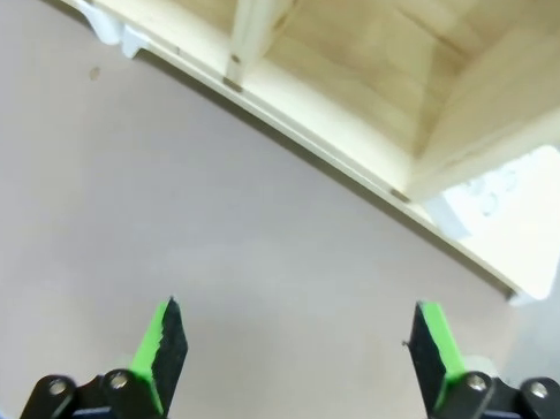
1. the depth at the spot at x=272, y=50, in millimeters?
379
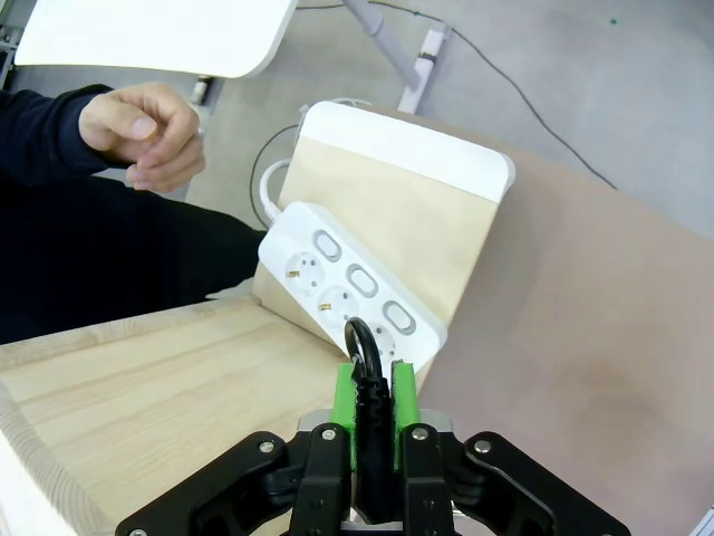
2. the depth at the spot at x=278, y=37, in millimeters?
464
